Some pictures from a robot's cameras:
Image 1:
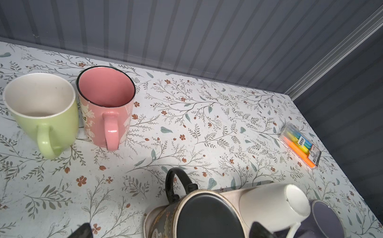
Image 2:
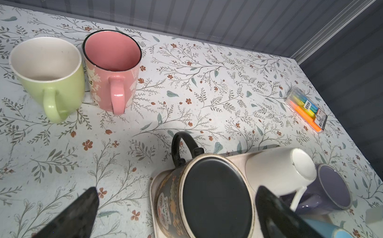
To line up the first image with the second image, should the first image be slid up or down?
up

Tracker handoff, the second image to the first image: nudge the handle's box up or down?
down

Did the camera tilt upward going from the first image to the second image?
no

